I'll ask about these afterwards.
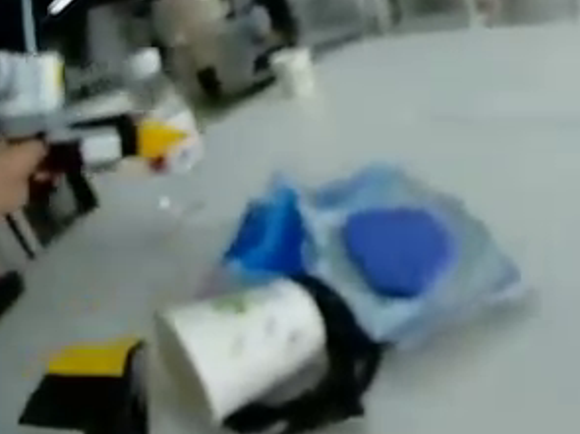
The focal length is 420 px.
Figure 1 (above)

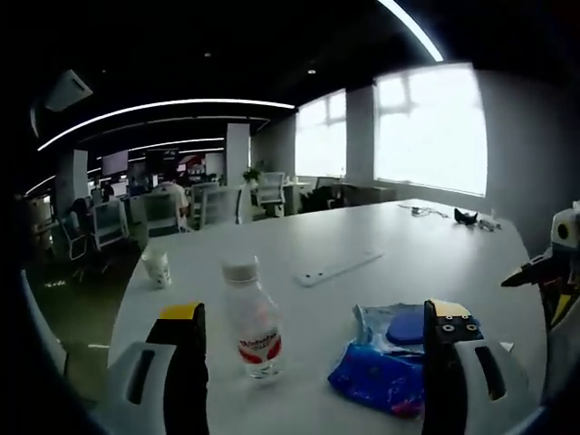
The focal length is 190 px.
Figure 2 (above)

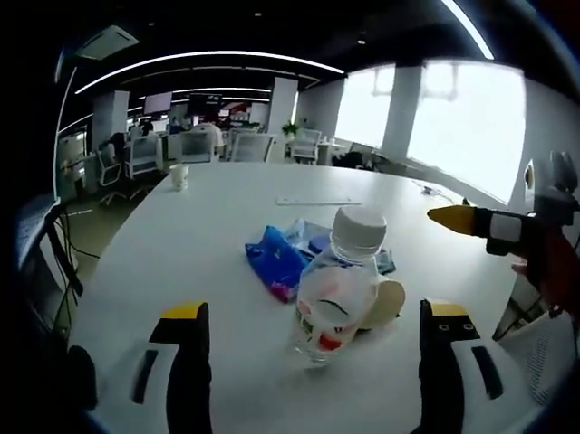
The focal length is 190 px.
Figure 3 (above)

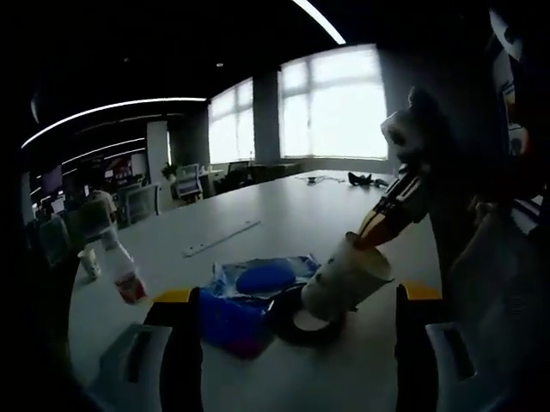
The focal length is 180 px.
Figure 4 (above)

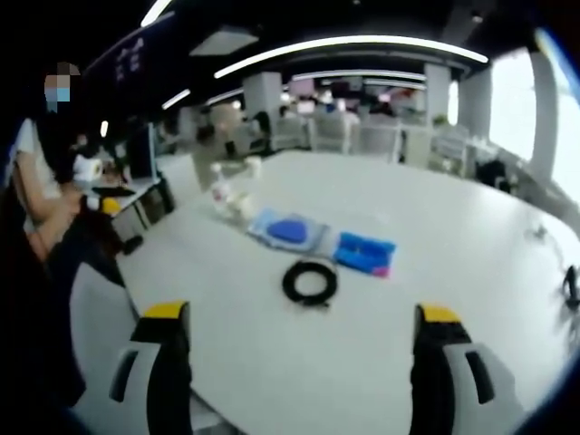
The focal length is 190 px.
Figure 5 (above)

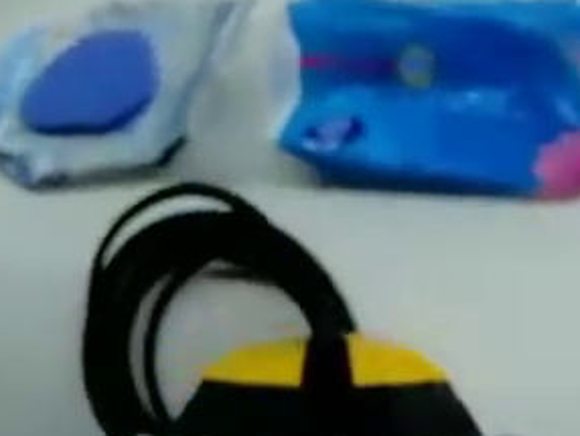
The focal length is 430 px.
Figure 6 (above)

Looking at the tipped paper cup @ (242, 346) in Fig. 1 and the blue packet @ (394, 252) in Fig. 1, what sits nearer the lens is the tipped paper cup.
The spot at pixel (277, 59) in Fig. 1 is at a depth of 764mm.
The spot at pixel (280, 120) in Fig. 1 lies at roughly 692mm from the camera.
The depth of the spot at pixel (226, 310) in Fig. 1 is 216mm.
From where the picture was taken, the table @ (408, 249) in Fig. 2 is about 597mm away.
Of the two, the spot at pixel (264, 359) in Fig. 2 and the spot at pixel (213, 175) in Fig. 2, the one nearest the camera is the spot at pixel (264, 359) in Fig. 2.
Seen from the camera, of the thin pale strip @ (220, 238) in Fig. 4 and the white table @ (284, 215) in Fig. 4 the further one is the white table.
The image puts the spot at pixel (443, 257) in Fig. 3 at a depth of 414mm.
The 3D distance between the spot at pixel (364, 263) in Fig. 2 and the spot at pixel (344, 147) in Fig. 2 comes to 3184mm.
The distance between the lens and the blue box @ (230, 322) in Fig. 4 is 215mm.
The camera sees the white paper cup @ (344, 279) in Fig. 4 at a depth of 161mm.
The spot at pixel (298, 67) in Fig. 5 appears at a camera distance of 4317mm.
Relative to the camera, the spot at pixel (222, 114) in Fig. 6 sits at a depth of 195mm.
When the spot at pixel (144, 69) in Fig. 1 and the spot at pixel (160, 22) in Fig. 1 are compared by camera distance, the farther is the spot at pixel (160, 22) in Fig. 1.
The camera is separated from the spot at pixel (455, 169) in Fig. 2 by 1793mm.
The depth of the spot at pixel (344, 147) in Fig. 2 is 3287mm.
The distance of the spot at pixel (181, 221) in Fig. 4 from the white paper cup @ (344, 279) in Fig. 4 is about 755mm.
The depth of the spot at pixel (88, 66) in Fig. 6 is 228mm.
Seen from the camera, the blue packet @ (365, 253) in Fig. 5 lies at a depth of 399mm.
